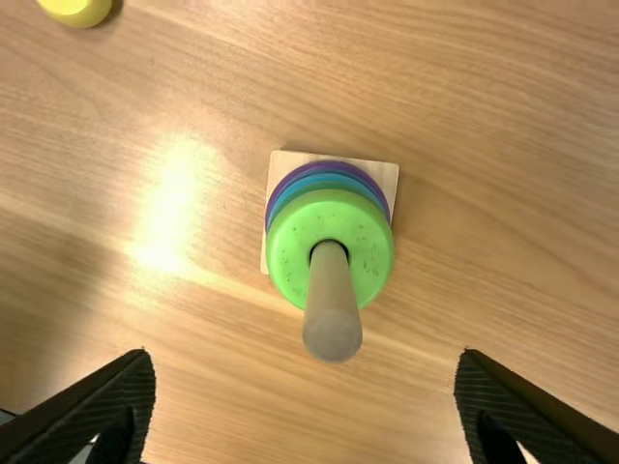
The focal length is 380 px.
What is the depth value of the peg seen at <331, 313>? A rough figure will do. 90 millimeters
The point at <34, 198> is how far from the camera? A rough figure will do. 276 millimeters
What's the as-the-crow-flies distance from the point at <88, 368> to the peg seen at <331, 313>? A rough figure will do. 297 millimeters
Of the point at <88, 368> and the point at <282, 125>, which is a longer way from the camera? the point at <88, 368>
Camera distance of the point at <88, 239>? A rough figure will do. 280 millimeters
